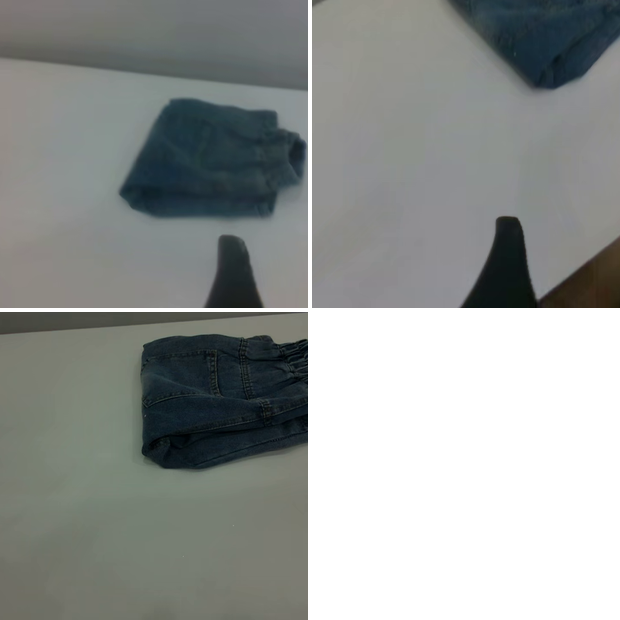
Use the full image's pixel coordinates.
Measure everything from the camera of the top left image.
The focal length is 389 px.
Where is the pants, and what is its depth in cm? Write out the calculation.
Location: (215, 160)
Endpoints: (140, 152), (302, 177)
Size in the image = sqrt((302 - 140)^2 + (177 - 152)^2) = 164 px
Actual size ≈ 26.9 cm
Depth = focal length * actual size / size in the image = 389 * 26.9 / 164 = 63.8 cm
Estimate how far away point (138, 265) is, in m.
0.54
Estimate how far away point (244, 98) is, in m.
0.80
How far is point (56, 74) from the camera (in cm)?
89.2
